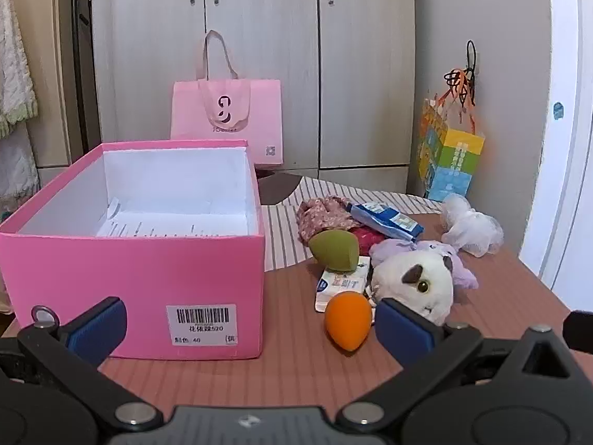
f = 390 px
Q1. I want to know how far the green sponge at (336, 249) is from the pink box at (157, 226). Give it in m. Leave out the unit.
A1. 0.251

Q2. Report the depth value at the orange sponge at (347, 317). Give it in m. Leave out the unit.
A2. 0.290

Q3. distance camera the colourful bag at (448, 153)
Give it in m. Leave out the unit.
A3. 0.842

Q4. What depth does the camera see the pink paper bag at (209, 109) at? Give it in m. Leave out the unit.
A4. 1.075

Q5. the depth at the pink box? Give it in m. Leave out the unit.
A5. 0.509

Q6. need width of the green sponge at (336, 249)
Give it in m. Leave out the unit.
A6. 0.048

